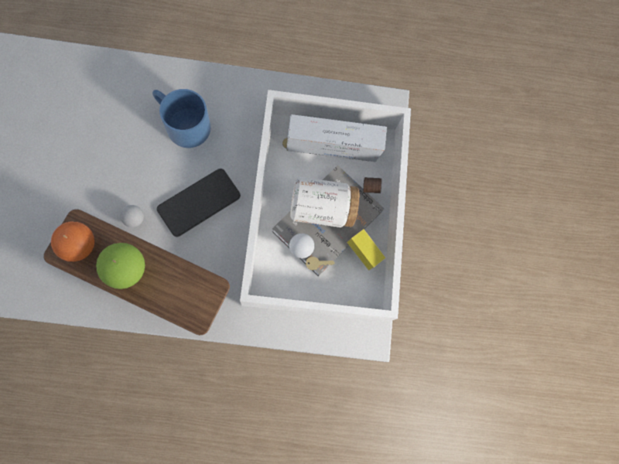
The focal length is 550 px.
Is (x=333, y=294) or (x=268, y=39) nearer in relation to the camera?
(x=333, y=294)

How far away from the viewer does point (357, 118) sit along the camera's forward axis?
103.1 cm

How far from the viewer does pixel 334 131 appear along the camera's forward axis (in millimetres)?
955

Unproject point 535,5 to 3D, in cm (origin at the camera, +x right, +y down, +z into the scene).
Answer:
(82.0, -82.3, 199.3)

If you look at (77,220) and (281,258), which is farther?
(281,258)

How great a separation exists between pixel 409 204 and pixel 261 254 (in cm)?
90.2

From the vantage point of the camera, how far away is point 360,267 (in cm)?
99.2

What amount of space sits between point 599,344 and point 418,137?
86.9 centimetres

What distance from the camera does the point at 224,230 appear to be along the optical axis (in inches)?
39.04

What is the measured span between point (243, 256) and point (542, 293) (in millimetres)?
1154

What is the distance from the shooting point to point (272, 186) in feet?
3.329

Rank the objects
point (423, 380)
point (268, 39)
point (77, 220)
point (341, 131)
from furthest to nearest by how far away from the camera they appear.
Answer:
point (268, 39), point (423, 380), point (341, 131), point (77, 220)

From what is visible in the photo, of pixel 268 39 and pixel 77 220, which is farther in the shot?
pixel 268 39

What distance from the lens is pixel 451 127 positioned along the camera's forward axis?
1852 millimetres

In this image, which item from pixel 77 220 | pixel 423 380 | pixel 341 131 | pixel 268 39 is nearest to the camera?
pixel 77 220

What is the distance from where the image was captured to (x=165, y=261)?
2.830 ft

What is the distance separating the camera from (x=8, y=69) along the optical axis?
1.031 m

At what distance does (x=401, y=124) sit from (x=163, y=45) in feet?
3.777

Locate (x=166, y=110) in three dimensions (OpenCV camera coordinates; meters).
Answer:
(-0.258, -0.221, 0.992)

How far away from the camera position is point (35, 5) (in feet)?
6.029

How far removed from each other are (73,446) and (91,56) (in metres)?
1.080

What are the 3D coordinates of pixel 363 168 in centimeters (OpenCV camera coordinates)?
(10.2, -11.9, 103.7)

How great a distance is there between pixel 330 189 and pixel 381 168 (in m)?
0.167
